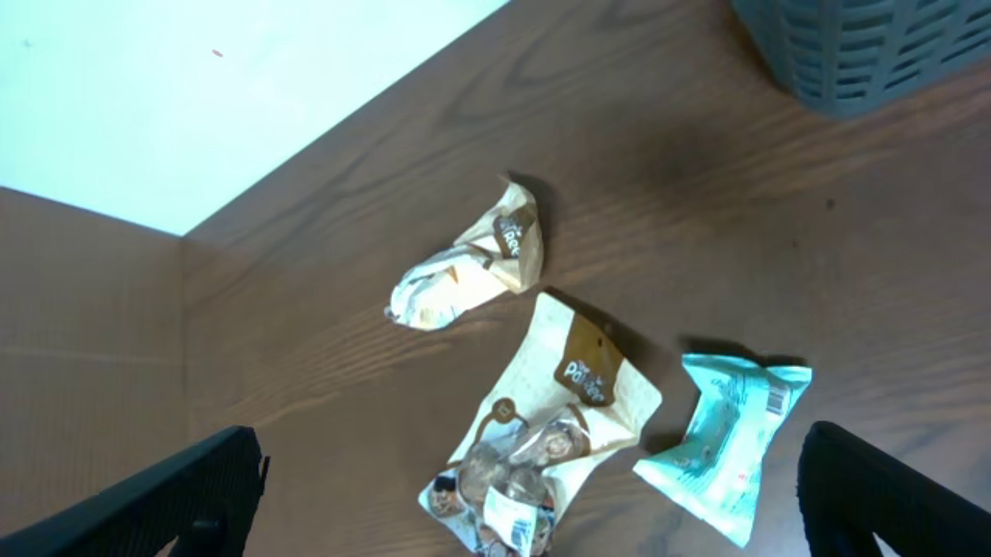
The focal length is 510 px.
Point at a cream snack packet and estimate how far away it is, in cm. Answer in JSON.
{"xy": [569, 404], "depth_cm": 39.9}
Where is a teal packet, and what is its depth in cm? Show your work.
Location: (703, 472)
Endpoints: (689, 510), (747, 360)
Size in pixels = √((747 − 689)² + (510 − 360)²) = 161 px
Physical size ≈ 11.2 cm
Distance = focal length × physical size ÷ size in pixels = 510 × 11.2 ÷ 161 = 35.5 cm
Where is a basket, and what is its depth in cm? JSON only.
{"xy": [855, 51], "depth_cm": 28.5}
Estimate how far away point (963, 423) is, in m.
0.312
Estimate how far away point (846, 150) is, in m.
0.374
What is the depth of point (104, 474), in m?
0.603
